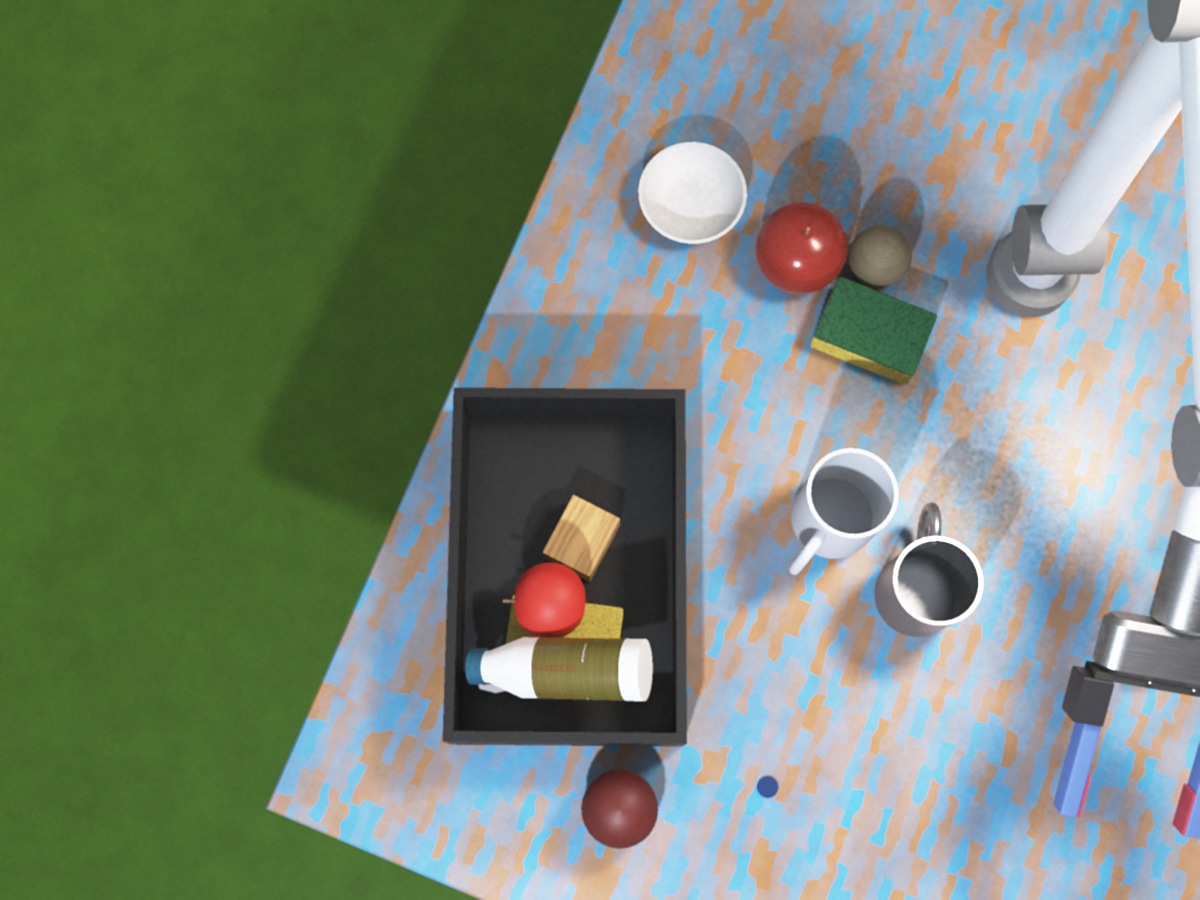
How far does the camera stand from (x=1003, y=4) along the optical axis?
1476mm

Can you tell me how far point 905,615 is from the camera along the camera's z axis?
1267 mm

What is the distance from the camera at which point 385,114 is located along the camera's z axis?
7.822 ft

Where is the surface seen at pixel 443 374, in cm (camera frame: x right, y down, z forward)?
(-23.5, -11.3, 229.0)

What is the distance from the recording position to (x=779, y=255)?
1.349 meters

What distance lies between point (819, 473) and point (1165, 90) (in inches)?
16.99

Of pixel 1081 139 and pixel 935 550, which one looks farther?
pixel 1081 139

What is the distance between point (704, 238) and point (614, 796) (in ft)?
1.670

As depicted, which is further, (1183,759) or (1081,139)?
(1081,139)

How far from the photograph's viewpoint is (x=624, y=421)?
4.533ft

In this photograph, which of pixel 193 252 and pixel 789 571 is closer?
pixel 789 571

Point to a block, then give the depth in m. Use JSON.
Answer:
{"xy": [581, 537], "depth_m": 1.324}

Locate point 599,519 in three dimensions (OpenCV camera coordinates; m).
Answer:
(0.000, 0.060, 1.328)

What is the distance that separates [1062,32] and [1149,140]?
401mm

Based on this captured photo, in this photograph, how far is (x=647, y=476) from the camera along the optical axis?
137.0 centimetres

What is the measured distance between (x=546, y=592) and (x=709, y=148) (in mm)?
453

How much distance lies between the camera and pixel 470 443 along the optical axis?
4.520ft

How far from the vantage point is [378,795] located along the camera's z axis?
1.312 metres

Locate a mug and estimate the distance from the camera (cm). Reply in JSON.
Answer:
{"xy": [843, 504], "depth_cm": 136.3}
